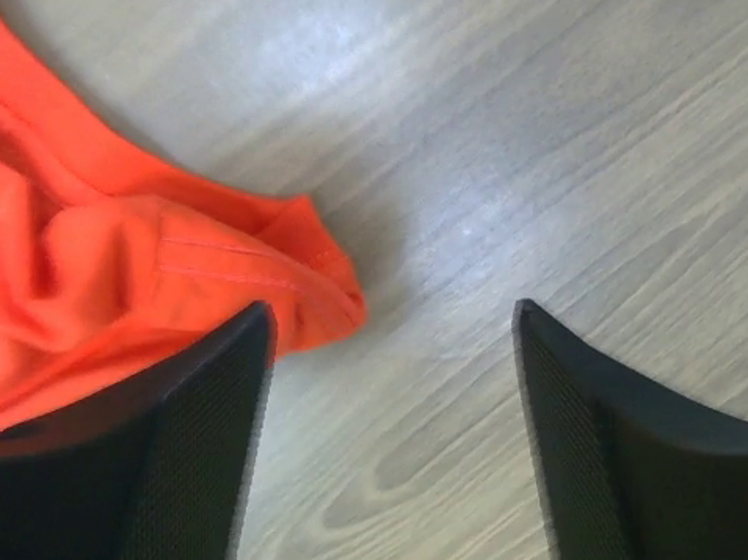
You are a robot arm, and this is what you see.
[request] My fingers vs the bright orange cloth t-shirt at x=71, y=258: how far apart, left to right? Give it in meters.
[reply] Roughly 0.093 m to the left.
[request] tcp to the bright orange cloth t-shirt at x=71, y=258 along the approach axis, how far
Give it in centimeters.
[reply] 2.9 cm from the fingertips.
